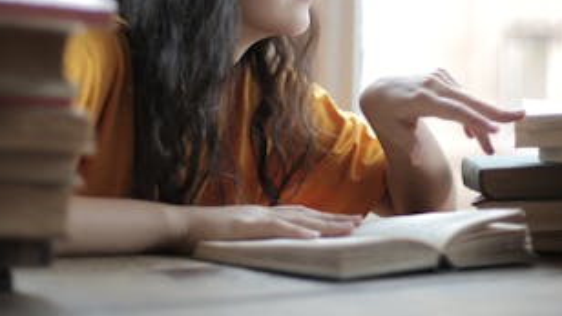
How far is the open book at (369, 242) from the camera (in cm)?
96.9
